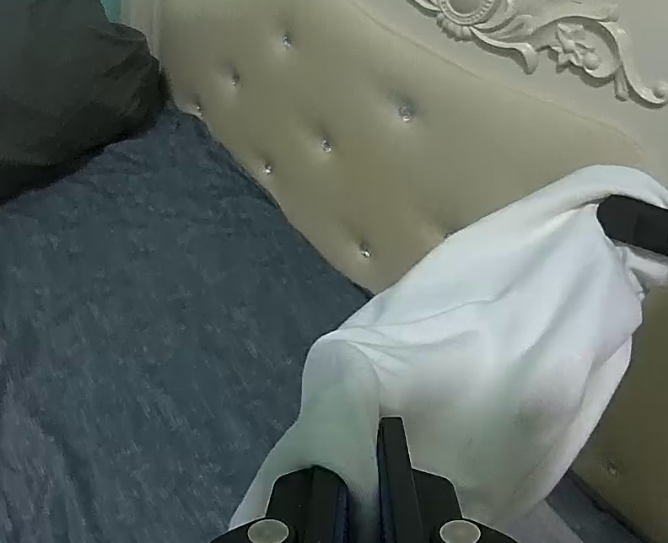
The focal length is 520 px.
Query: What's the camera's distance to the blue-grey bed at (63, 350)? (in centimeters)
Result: 54.2 centimeters
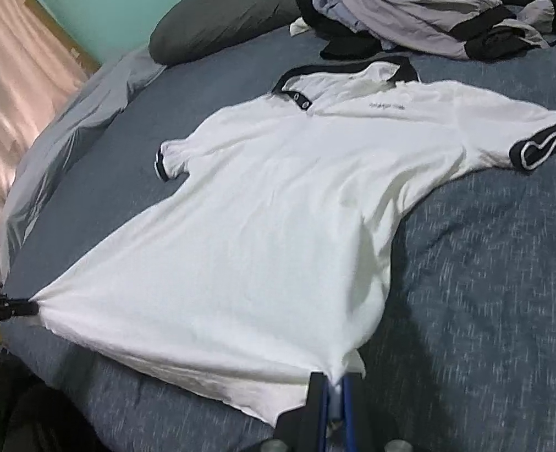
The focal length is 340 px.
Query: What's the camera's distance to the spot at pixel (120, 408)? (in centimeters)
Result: 34.2 centimeters
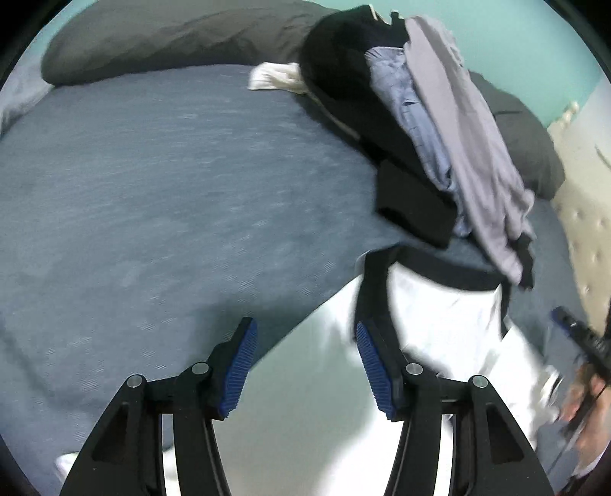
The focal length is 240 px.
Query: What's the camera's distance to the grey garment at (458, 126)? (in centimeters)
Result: 22.0 centimeters
